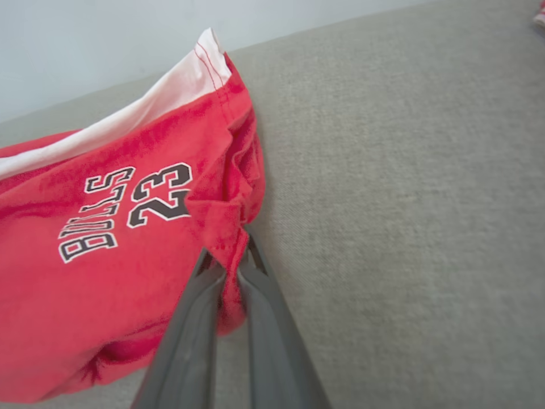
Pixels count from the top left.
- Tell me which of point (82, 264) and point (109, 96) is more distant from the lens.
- point (109, 96)
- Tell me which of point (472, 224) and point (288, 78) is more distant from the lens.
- point (288, 78)
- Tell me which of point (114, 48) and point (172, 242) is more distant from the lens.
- point (114, 48)
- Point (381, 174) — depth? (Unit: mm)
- about 126 mm
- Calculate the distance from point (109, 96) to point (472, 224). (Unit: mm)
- about 270 mm
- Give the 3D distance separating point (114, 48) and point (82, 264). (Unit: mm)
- about 371 mm
